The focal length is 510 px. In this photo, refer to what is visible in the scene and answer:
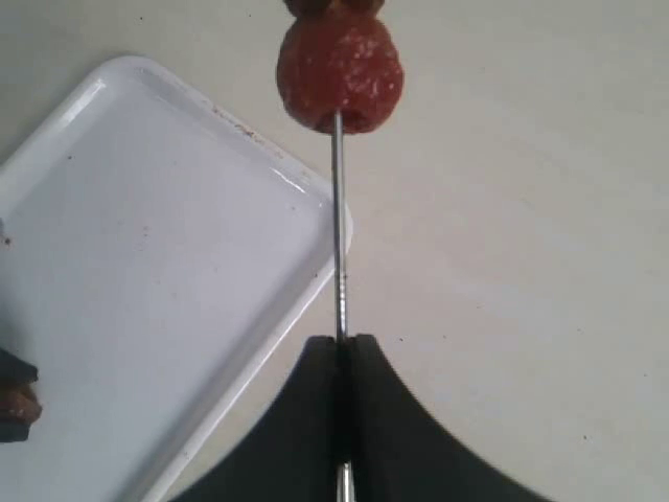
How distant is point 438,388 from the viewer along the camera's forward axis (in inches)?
9.72

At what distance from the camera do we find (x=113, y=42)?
337 millimetres

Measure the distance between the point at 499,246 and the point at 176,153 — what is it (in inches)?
7.41

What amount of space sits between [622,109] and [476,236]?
0.10m

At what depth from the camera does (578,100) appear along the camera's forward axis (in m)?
0.28

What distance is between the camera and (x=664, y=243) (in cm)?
25.3

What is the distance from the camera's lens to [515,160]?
10.86 inches

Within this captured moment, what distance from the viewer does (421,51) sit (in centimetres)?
30.4

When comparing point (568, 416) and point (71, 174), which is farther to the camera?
point (71, 174)

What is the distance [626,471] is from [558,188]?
134mm

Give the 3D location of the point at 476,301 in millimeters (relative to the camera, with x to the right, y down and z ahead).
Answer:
(71, 35, 257)

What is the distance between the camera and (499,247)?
0.863ft

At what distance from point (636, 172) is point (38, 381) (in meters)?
0.33

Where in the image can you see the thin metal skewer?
(337, 231)

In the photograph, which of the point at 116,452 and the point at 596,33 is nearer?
the point at 116,452

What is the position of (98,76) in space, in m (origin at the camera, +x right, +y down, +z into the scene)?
(-0.143, -0.094, 0.319)

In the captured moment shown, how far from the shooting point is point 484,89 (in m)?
0.29

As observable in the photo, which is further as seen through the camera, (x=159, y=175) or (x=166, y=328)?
(x=159, y=175)
